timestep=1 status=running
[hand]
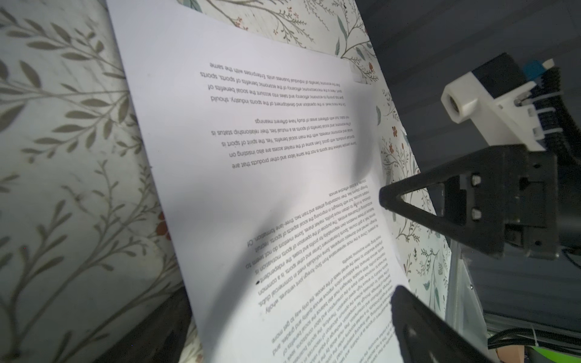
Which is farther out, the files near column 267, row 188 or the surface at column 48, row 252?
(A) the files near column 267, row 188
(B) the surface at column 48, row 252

A

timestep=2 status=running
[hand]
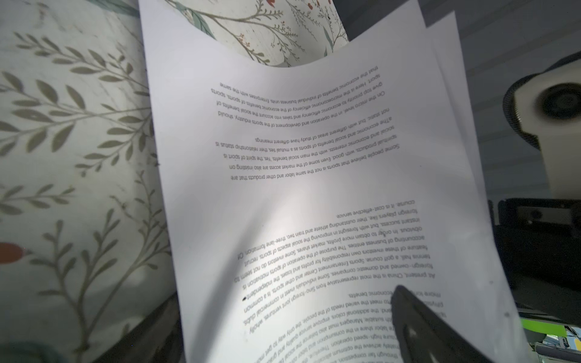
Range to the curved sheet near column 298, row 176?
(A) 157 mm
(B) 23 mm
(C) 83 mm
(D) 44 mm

A

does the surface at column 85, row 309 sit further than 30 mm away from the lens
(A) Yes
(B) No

A

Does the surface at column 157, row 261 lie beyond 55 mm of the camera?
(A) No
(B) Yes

B

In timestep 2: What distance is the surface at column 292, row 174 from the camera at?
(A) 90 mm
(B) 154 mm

B

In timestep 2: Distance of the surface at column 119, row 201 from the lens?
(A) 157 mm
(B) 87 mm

B

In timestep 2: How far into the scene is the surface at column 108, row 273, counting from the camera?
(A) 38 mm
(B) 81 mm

B

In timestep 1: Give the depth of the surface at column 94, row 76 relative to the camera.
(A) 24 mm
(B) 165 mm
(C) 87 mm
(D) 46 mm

C

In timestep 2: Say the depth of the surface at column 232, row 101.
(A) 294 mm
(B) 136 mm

B

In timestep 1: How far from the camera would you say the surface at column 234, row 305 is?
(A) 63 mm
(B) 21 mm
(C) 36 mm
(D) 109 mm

D

